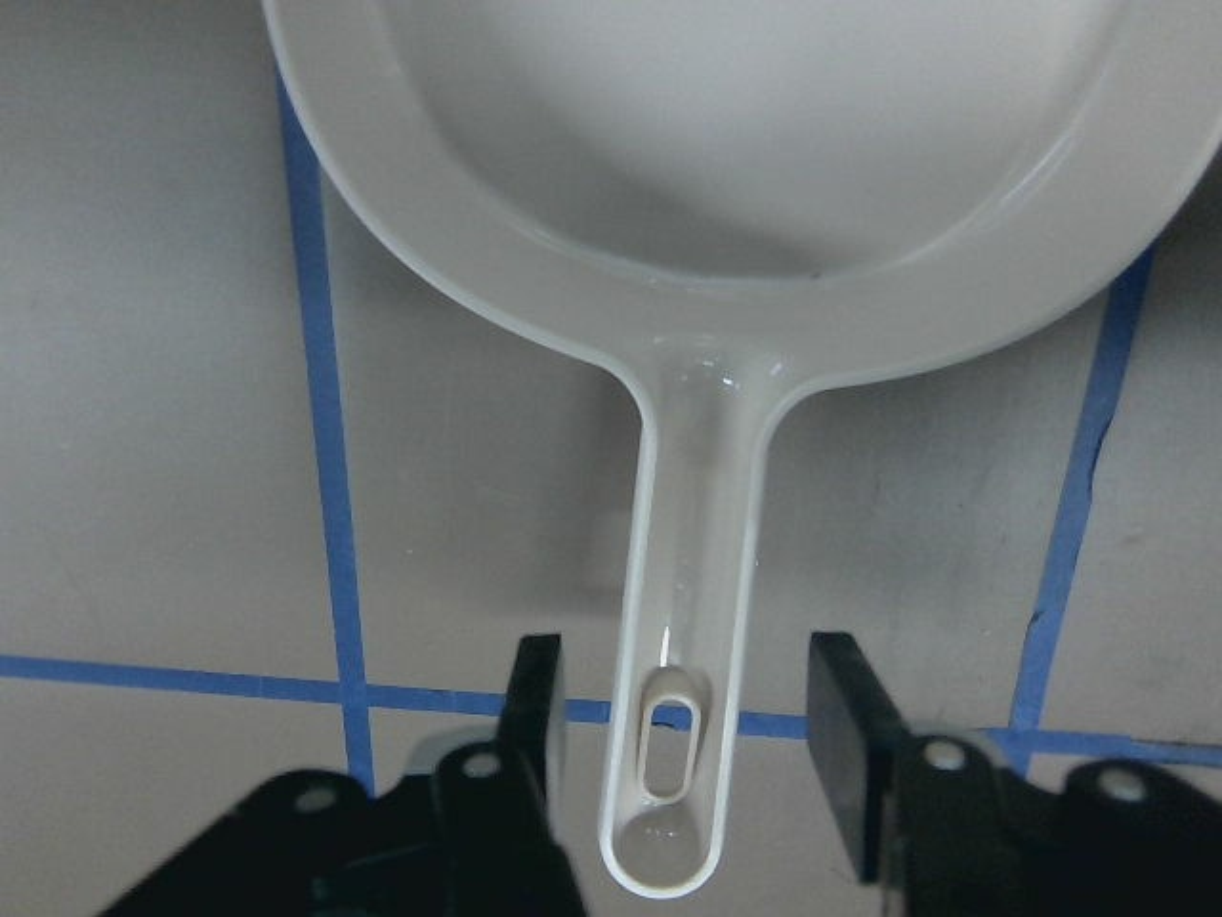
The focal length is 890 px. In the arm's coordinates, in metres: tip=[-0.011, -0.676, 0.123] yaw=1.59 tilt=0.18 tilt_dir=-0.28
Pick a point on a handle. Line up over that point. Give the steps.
Handle: at (711, 411)
Going straight down, the gripper lands at: (691, 546)
Gap right in the image ≈ 0.004 m
Gap up in the image ≈ 0.028 m
Image right, in the arm's axes = (cos(yaw), sin(yaw)) = (cos(1.59), sin(1.59)) = (-0.019, 1.000)
Image up, in the arm's axes = (-sin(yaw), cos(yaw)) = (-1.000, -0.019)
Move = gap right * image right + gap up * image up = 0.004 * (-0.019, 1.000) + 0.028 * (-1.000, -0.019) = (-0.028, 0.003) m
New position = tip + move = (-0.011, -0.676) + (-0.028, 0.003) = (-0.039, -0.673) m
Length of the move = sqrt((-0.028)^2 + 0.003^2) = 0.028 m
Lined up before moving (within 0.02 m)? 0.028 >= 0.02, so no
